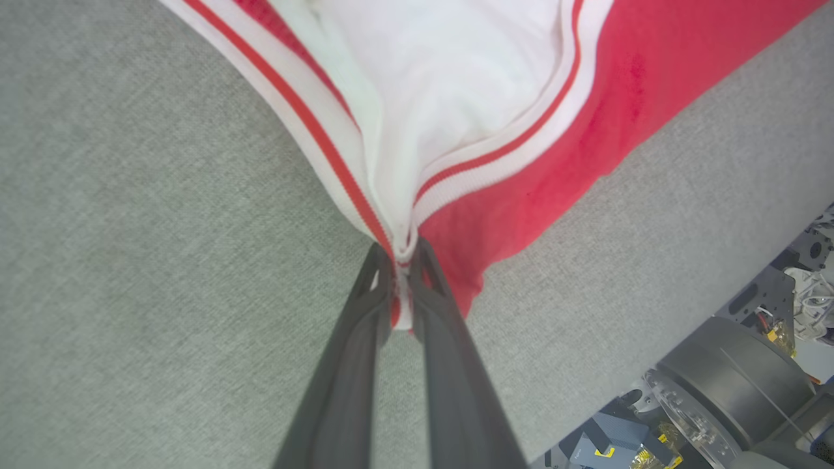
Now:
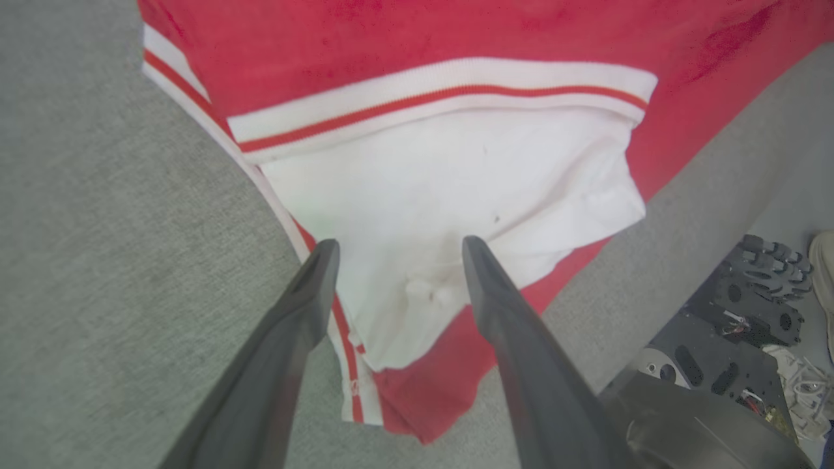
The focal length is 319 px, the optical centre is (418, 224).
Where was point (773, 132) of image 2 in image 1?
out of view
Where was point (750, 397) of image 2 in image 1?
[762, 312]
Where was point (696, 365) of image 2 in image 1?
hidden
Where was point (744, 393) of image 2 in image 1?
[757, 309]
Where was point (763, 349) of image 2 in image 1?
[785, 271]
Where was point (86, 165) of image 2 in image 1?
[221, 248]
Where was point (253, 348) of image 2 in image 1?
on the gripper
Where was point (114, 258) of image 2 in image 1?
[273, 329]
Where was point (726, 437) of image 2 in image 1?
[743, 365]
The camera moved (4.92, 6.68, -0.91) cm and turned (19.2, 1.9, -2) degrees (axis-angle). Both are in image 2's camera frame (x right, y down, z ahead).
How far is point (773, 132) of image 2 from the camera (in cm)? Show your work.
In image 1: out of view, so can't triangulate
Depth by eye: about 20.4 cm
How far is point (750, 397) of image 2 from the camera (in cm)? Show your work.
In image 1: (762, 312)
Lens distortion: too large to triangulate
Depth by eye: about 44.4 cm
